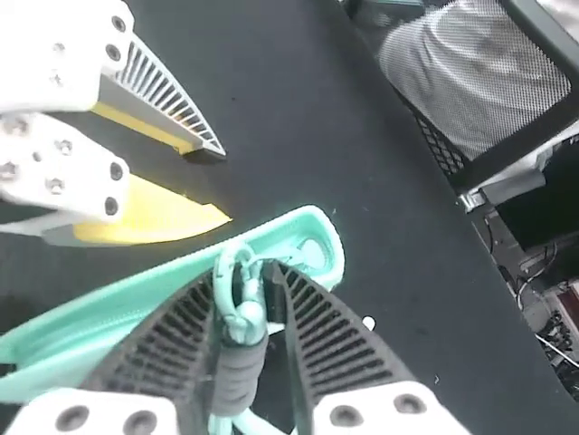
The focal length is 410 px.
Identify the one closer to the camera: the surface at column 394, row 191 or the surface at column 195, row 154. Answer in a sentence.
Of the surface at column 394, row 191 and the surface at column 195, row 154, nearest the camera position is the surface at column 195, row 154.
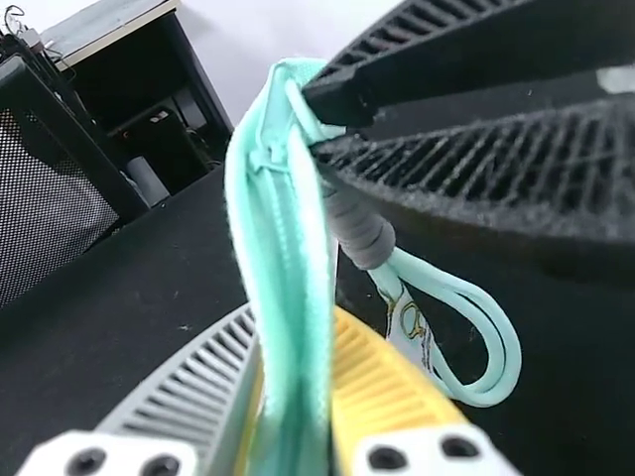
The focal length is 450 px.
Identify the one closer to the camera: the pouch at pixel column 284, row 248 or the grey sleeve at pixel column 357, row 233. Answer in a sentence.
Of the pouch at pixel column 284, row 248 and the grey sleeve at pixel column 357, row 233, nearest the camera position is the pouch.
